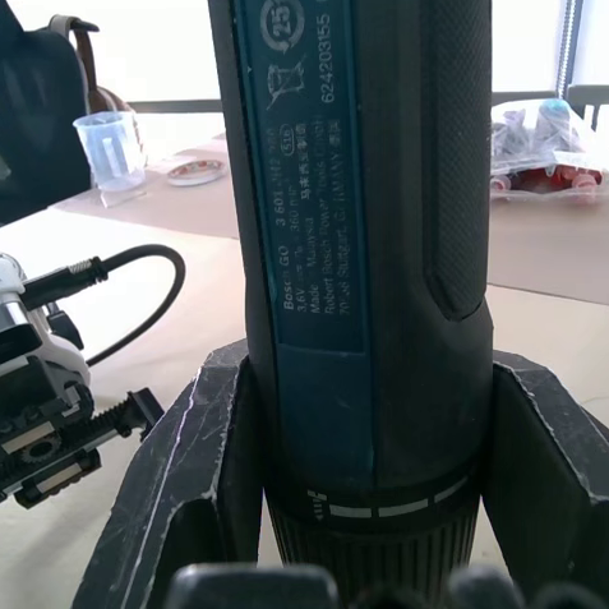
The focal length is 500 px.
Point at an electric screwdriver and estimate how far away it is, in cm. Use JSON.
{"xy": [356, 98], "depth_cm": 5.7}
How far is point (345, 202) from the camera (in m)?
0.06
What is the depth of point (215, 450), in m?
0.06
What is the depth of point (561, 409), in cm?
6.7
